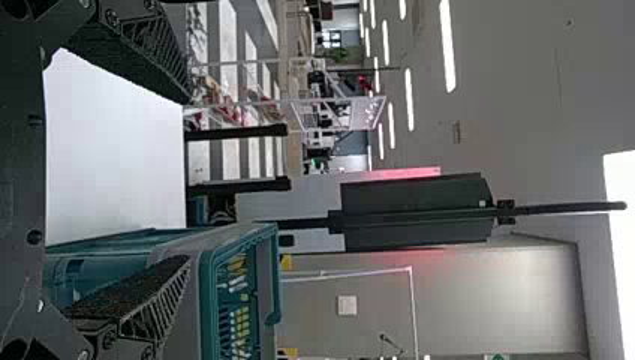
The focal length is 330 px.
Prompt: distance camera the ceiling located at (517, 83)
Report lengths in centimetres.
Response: 271.8 cm

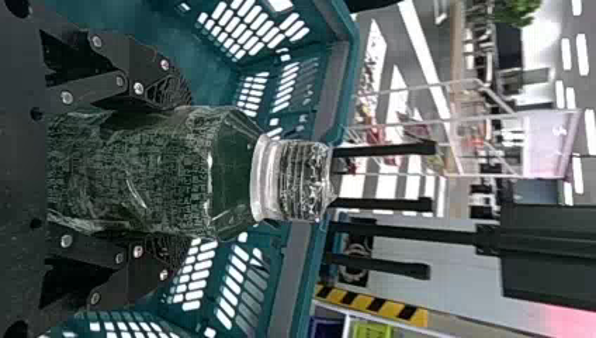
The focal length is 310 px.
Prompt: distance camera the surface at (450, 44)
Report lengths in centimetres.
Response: 600.1 cm

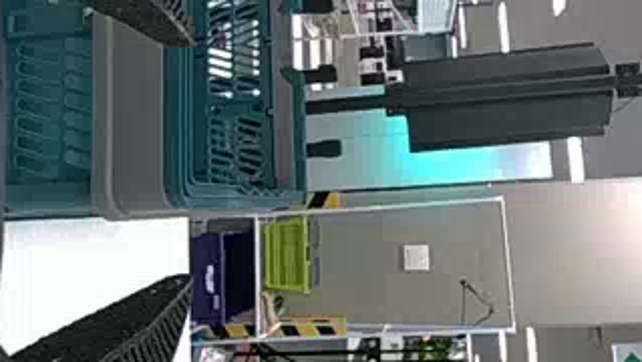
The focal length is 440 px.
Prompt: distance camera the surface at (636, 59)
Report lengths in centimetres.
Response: 261.2 cm

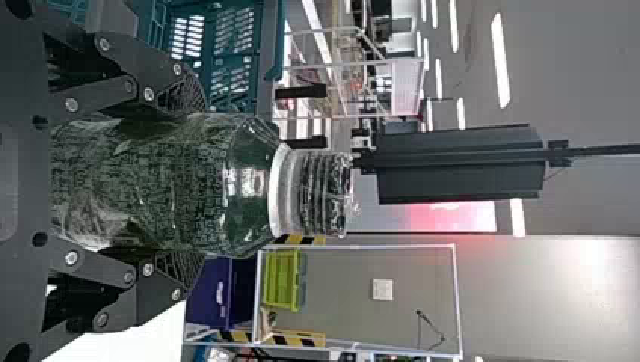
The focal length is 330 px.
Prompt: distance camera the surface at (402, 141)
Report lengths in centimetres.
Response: 151.0 cm

